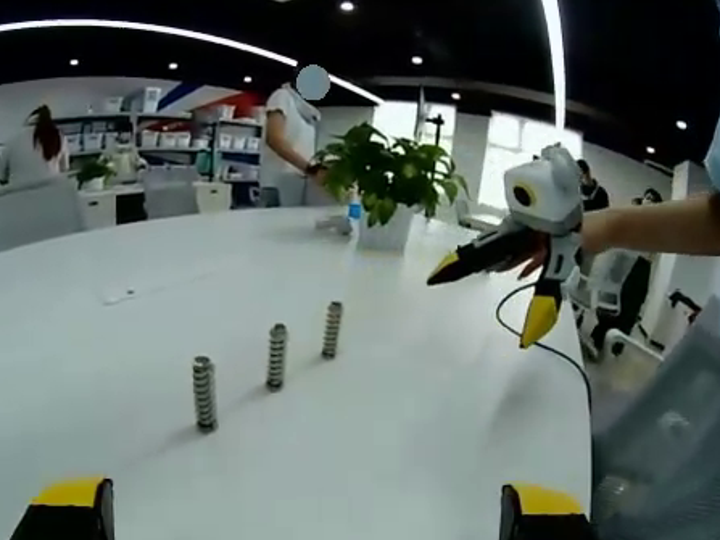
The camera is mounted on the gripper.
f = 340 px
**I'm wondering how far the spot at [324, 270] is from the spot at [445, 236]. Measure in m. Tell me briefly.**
That's roughly 0.91 metres.

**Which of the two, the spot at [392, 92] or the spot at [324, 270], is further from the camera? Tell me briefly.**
Probably the spot at [392, 92].

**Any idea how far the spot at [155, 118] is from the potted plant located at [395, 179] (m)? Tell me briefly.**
approx 5.80 metres

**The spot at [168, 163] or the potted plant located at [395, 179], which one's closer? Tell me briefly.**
The potted plant located at [395, 179], it seems.

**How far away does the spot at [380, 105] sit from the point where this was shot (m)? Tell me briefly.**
It's 5.97 metres away.

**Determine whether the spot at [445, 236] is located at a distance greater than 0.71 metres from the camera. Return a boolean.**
true

